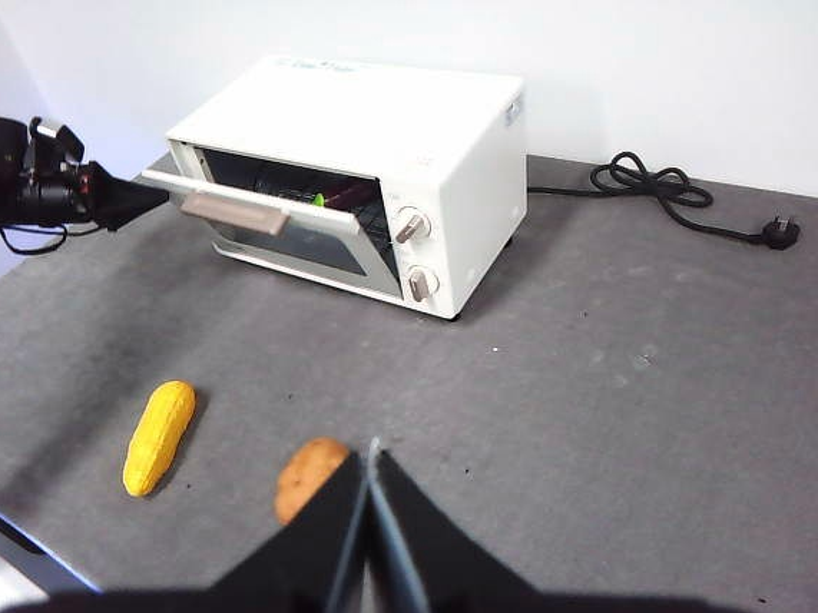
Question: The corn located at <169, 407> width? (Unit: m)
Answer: 0.043

